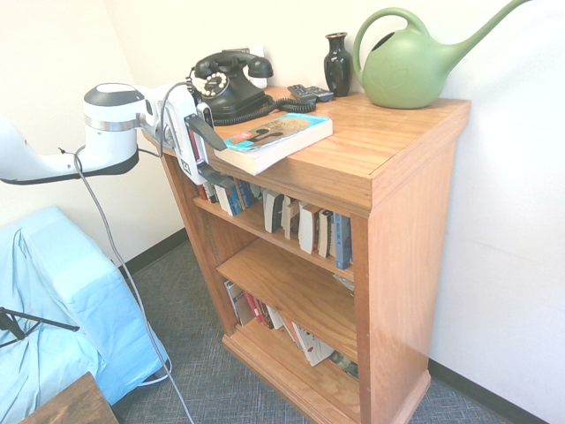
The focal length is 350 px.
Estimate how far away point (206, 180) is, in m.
0.728
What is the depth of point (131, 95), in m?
0.672
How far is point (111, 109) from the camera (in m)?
0.646
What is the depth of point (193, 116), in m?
0.611
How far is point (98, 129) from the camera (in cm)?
66.2
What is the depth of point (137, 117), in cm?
69.3
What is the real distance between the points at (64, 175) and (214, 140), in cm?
29.4
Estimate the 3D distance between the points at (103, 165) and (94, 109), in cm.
11.1
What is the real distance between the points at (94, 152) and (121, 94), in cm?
12.8
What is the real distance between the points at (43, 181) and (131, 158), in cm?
16.6
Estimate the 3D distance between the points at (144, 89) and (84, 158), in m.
0.189
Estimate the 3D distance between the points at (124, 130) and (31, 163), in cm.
17.1
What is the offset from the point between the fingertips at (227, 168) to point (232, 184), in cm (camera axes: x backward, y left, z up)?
-3.2, -0.5, -2.5
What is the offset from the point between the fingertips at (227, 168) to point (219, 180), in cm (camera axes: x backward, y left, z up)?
-3.8, 2.1, -1.8
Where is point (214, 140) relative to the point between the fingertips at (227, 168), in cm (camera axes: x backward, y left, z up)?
2.8, 1.8, 4.4
